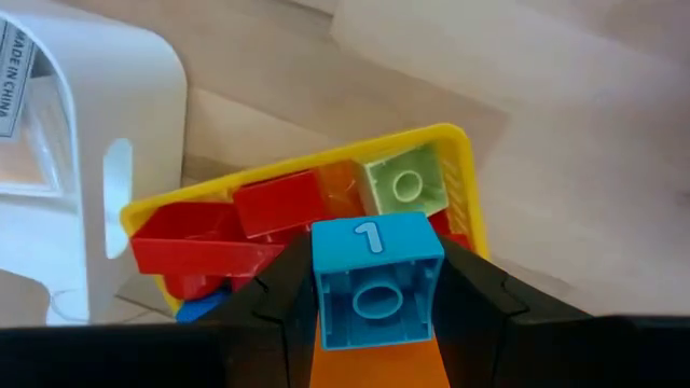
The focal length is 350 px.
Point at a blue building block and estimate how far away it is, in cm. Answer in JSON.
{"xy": [377, 253], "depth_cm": 8.4}
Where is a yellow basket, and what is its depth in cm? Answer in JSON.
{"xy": [446, 135], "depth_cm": 12.2}
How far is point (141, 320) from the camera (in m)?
0.270
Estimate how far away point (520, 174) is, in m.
0.181
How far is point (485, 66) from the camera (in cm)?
16.3
